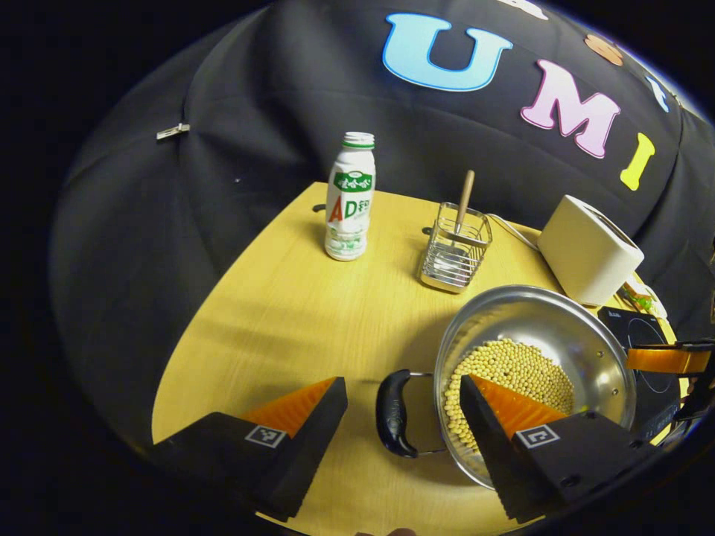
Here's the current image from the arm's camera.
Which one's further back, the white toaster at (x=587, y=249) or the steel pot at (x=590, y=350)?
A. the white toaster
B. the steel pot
A. the white toaster

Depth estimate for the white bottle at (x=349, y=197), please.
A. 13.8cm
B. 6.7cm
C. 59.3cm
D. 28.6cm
D. 28.6cm

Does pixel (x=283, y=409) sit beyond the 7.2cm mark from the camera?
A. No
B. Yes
B. Yes

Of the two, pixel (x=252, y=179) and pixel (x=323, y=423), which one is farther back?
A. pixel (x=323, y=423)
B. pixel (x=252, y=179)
B. pixel (x=252, y=179)

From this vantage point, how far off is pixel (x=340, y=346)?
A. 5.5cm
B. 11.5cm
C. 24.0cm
C. 24.0cm

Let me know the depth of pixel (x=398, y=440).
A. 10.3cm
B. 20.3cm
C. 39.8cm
A. 10.3cm

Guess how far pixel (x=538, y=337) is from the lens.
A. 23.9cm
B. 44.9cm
A. 23.9cm

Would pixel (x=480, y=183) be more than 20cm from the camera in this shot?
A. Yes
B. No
A. Yes

